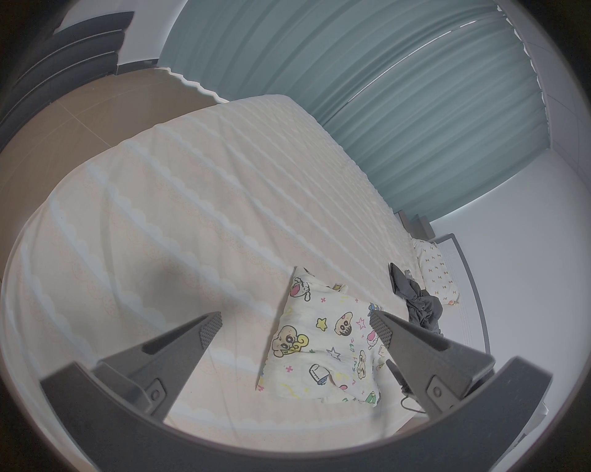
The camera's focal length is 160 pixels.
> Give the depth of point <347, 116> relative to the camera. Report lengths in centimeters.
103.4 centimeters, roughly.
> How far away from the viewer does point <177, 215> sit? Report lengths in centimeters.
Its depth is about 18.3 centimeters.
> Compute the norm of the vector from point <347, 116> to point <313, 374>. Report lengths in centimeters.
About 146.9 centimeters apart.
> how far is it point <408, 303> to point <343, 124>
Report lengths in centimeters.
Roughly 130.9 centimeters in a straight line.
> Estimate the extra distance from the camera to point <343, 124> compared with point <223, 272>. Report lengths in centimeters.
Depth difference is 89.4 centimeters.
